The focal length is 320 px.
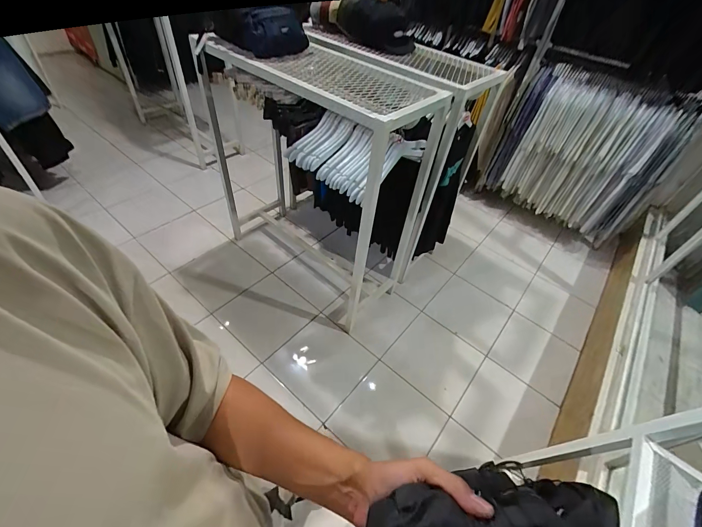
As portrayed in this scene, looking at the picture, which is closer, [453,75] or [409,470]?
[409,470]

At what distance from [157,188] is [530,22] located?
2.653 m

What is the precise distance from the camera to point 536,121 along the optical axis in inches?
79.94

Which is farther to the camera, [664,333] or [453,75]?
[664,333]

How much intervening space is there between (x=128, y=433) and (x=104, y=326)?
0.073 meters

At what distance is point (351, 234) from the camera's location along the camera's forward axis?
6.674 ft

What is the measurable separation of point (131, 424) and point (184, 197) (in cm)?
228.1

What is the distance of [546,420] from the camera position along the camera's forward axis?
1485 millimetres

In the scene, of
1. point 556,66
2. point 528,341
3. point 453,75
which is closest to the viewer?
point 453,75

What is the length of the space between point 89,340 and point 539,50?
2.694 metres

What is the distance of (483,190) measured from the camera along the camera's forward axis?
2563mm

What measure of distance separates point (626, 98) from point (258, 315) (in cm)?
232.1

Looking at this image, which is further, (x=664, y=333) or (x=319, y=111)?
(x=664, y=333)

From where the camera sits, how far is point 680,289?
78.72 inches

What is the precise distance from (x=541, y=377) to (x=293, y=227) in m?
1.677

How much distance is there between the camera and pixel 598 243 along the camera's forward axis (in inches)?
85.97

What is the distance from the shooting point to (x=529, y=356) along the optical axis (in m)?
1.659

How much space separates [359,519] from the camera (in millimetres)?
321

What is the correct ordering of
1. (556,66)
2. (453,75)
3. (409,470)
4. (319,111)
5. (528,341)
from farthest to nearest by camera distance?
(556,66) > (528,341) > (453,75) > (319,111) > (409,470)

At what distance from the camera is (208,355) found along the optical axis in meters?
0.407

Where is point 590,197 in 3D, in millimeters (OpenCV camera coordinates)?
(1491, -411, 2003)

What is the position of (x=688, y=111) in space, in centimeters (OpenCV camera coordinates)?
(172.3, -77.4, 163.8)

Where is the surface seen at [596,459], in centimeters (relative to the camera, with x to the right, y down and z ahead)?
(81.1, 64.5, 105.9)
